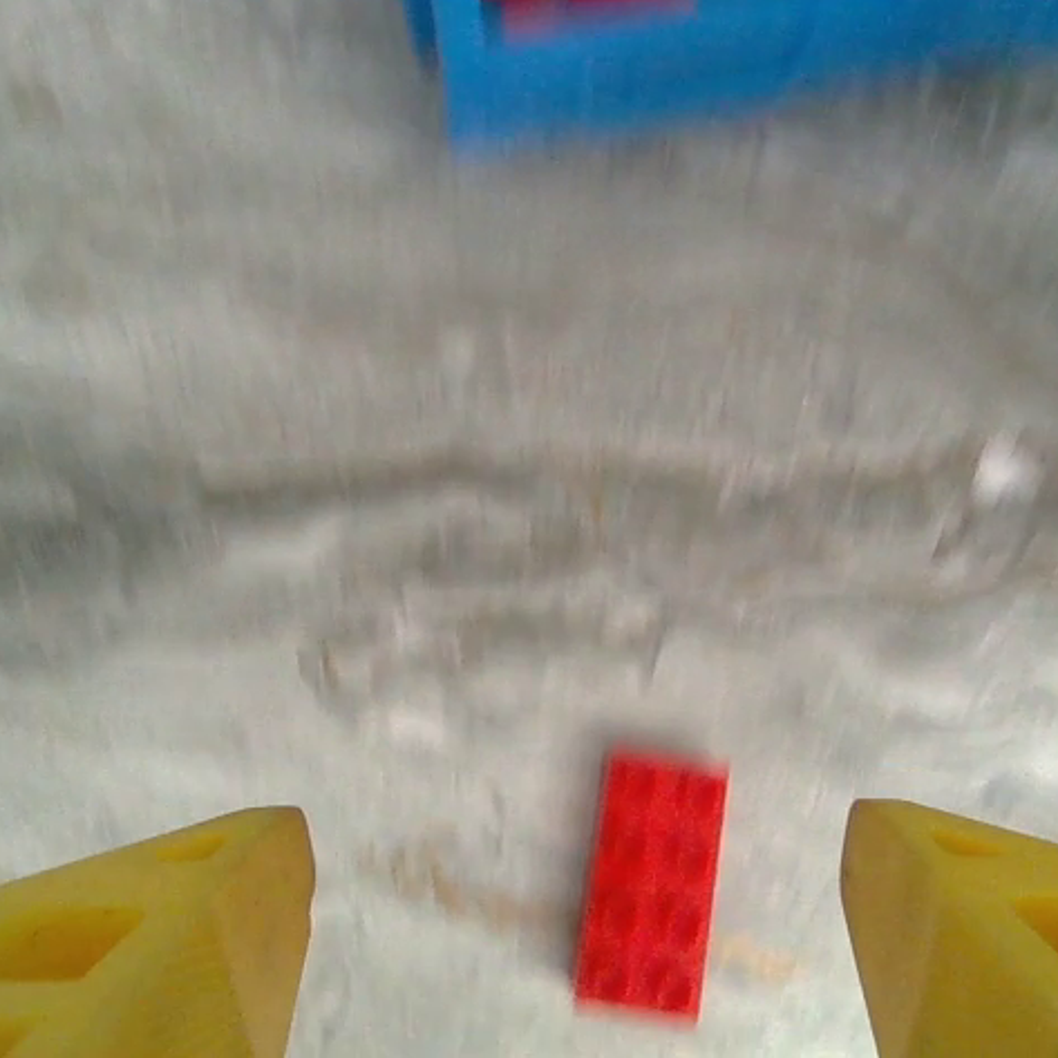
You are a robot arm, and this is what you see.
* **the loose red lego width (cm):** 3
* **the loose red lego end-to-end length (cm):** 6
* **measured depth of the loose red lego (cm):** 23
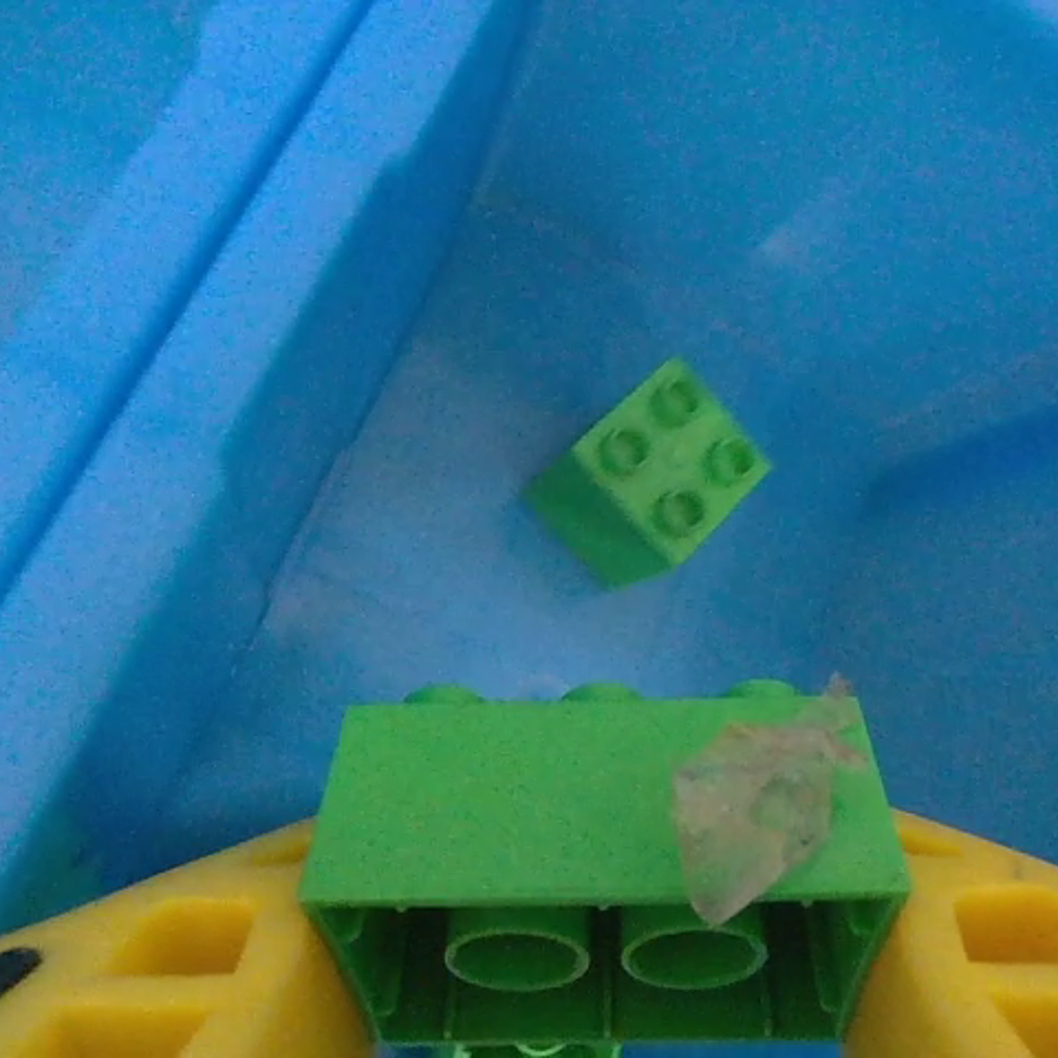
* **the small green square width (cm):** 3
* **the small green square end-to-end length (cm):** 5
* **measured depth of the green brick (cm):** 7
